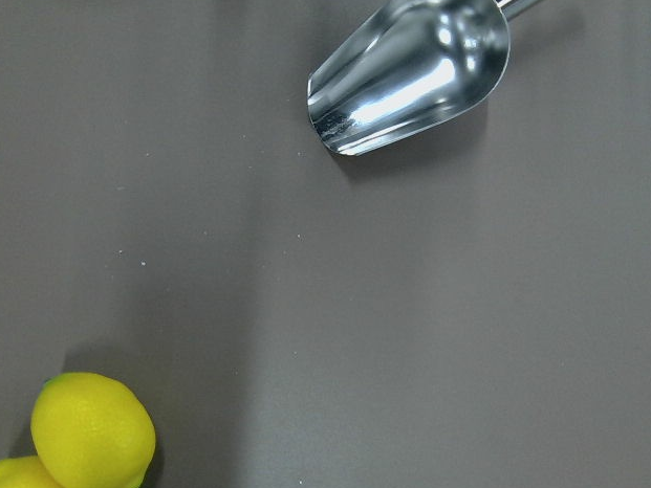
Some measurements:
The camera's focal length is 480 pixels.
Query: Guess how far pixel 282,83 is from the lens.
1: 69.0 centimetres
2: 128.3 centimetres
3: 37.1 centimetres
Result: 3
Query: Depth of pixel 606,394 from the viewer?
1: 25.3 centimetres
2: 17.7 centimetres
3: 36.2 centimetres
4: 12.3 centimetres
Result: 3
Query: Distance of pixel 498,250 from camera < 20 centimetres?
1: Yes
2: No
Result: 2
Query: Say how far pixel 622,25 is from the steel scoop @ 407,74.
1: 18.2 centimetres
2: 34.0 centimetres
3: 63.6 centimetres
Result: 1
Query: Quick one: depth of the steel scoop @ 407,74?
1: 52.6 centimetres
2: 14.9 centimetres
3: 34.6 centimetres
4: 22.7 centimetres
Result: 3
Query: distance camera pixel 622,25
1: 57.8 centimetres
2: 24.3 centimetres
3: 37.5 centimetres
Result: 3
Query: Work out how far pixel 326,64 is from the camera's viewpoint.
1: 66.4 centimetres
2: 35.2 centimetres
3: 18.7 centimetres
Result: 2
